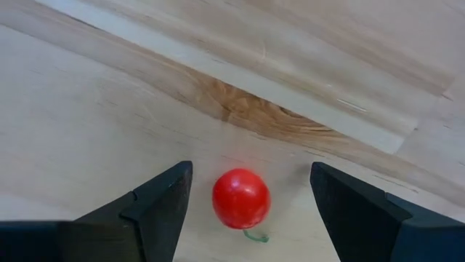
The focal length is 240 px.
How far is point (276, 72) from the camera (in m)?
0.091
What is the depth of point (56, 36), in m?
0.083
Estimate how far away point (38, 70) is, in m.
0.088
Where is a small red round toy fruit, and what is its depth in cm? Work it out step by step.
Location: (240, 198)
Edge pixels: (238, 229), (244, 168)
Size in the image = sqrt((244 - 238)^2 + (229 - 168)^2) = 61 px
Real size ≈ 2.7 cm
Distance = focal length * real size / size in the image = 240 * 2.7 / 61 = 10.6 cm
